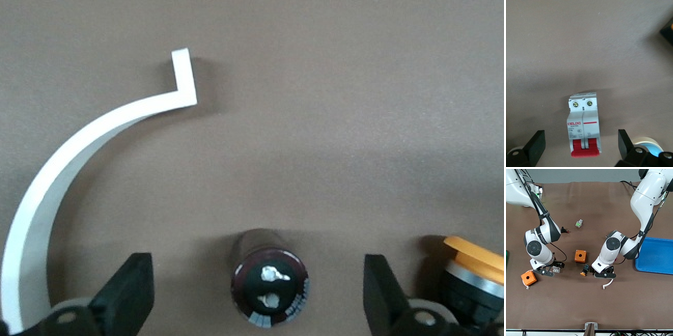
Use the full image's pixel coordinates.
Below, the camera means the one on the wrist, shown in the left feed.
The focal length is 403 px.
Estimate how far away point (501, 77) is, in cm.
22.0
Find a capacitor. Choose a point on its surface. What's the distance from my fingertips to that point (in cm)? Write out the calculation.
Where the fingertips would meet: at (258, 280), depth ≈ 16.4 cm
Capacitor: at (270, 290), depth ≈ 14.8 cm
Ahead = object depth - fingertip depth = 14.8 - 16.4 = -1.6 cm
Right of the fingertips ≈ 0.5 cm
Down from the fingertips ≈ -0.3 cm
Straight-line distance = √(ahead² + right² + down²) = √((-1.6)² + 0.5² + (-0.3)²) = 1.7 cm
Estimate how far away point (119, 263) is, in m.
0.184
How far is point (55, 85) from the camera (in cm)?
18.8
